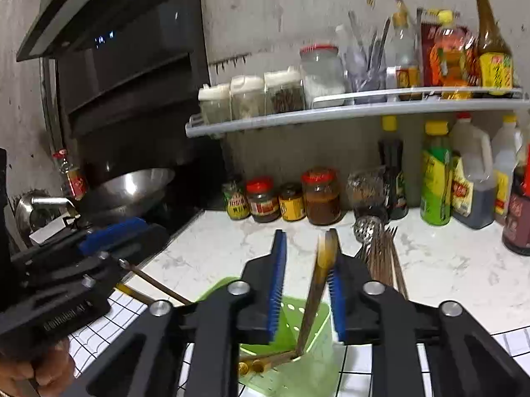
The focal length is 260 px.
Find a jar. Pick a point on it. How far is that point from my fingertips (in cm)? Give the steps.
Where the fingertips would meet: at (306, 245), depth: about 12.9 cm
Jar: at (320, 183), depth: about 61.2 cm
Ahead = object depth - fingertip depth = 61.2 - 12.9 = 48.3 cm
Right of the fingertips: about 3.8 cm
Down from the fingertips: about -1.3 cm
Total distance = sqrt(ahead^2 + right^2 + down^2) = sqrt(48.3^2 + 3.8^2 + (-1.3)^2) = 48.5 cm
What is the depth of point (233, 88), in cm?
54.8
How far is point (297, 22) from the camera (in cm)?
56.5
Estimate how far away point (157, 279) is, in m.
0.484
